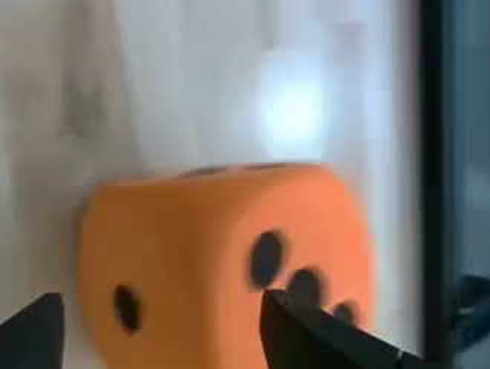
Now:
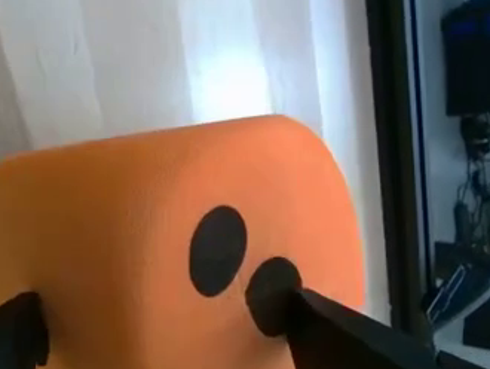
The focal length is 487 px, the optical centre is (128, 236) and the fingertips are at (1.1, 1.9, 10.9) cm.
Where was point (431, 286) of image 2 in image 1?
[454, 314]
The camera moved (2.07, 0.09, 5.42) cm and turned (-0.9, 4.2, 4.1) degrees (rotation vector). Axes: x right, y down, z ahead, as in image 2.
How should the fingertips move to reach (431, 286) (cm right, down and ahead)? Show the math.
Match in image 1: (454, 314)
Lens distortion: small, but the parallax is too slight for a reliable depth
Depth by eye ≈ 29.1 cm
Right of the camera ≈ 18.3 cm
Down from the camera ≈ 3.0 cm
Offset = (right, down, depth) - fingertips = (18.3, 3.0, 29.1) - (1.1, 1.9, 10.9) = (17.2, 1.1, 18.2) cm
Between the fingers? no
